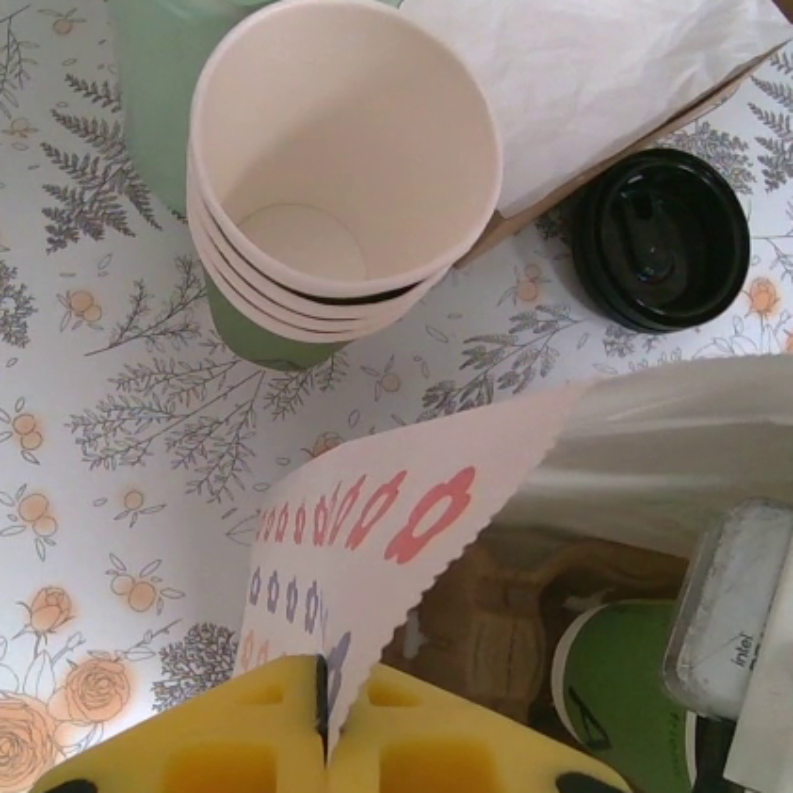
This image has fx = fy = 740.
In a 1x2 grid whose cells are indexed by decreasing x, which cell contains the green cup seen at <624, 697>, column 0 or column 1? -> Column 0
In a Cartesian frame with y pointing up over the image, would subtracting the y of the loose black lid seen at <658, 238> from the y of the green cup seen at <624, 697> give a positive or negative number? -> Negative
If the robot collected items in top-down order as shown in the photo, which of the green cup seen at <624, 697> or the loose black lid seen at <658, 238> would be collected earlier? -> The loose black lid
Does dragging the green cup seen at <624, 697> rightward take it away from the middle of the image? -> Yes
Where would the loose black lid seen at <658, 238> land, top or bottom, once the image is given a quarter-turn counterclockwise? -> Top
